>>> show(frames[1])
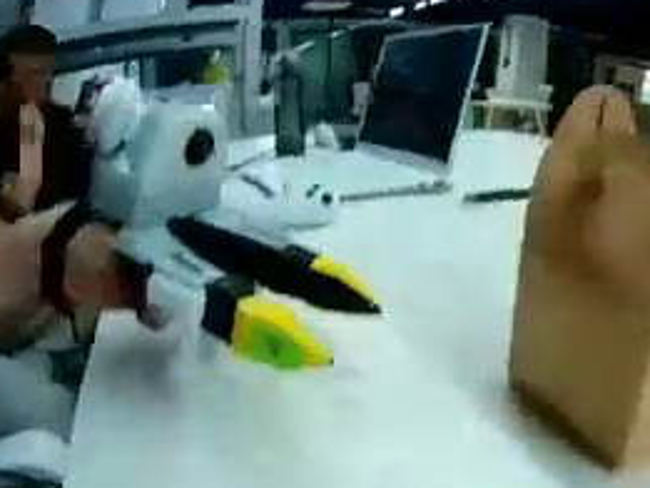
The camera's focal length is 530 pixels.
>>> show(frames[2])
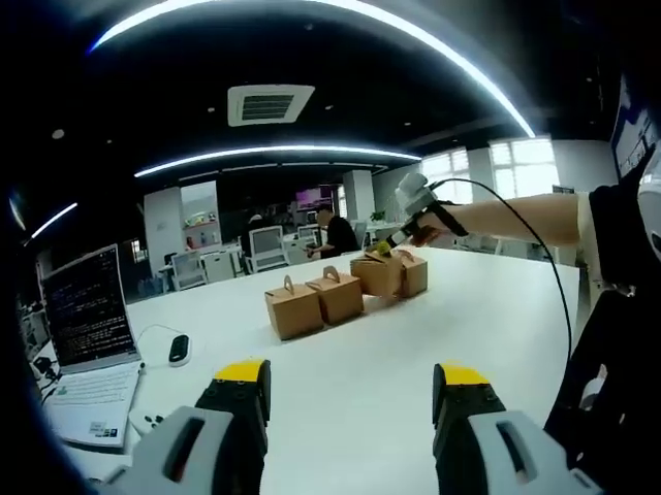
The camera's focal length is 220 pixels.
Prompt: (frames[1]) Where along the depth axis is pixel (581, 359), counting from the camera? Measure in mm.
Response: 212 millimetres

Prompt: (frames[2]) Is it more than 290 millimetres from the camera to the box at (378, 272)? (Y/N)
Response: Y

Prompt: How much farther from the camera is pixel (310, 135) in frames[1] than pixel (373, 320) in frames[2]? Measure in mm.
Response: 1046 millimetres

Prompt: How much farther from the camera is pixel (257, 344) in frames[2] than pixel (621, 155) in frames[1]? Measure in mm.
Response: 184 millimetres

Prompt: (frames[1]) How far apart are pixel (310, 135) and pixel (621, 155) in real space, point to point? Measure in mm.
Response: 1338 millimetres

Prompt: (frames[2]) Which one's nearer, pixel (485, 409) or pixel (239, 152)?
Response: Pixel (485, 409)

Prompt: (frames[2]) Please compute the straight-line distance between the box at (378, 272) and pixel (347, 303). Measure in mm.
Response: 99 millimetres

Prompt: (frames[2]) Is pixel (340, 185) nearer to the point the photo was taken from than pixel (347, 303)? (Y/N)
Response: N

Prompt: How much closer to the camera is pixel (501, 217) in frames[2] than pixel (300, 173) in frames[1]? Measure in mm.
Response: 573 millimetres

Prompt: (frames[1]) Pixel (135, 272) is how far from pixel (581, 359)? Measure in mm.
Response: 232 millimetres

